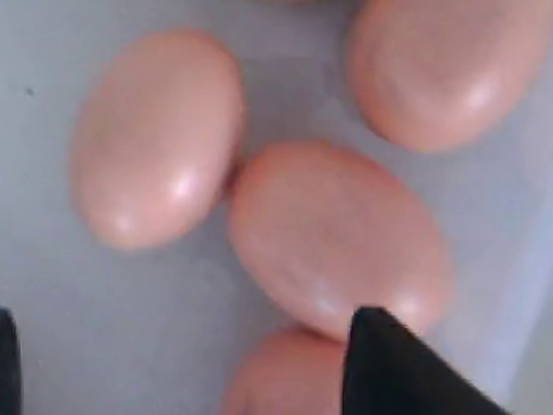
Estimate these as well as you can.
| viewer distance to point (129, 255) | 226 mm. |
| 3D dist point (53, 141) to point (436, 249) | 111 mm. |
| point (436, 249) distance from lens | 189 mm. |
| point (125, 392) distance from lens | 230 mm. |
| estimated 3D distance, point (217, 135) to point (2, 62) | 80 mm. |
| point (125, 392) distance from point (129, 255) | 40 mm. |
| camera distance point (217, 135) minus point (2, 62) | -37 mm. |
